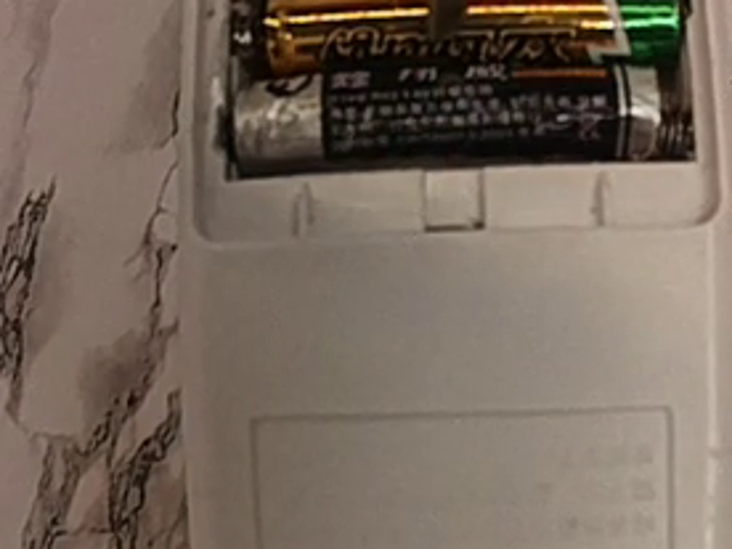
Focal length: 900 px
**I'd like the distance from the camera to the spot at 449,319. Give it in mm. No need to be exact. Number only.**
79

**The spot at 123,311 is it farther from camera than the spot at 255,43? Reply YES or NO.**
YES

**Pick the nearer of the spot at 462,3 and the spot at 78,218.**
spot at 462,3

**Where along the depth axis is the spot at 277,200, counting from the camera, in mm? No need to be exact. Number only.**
84

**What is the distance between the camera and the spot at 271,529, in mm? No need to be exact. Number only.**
79

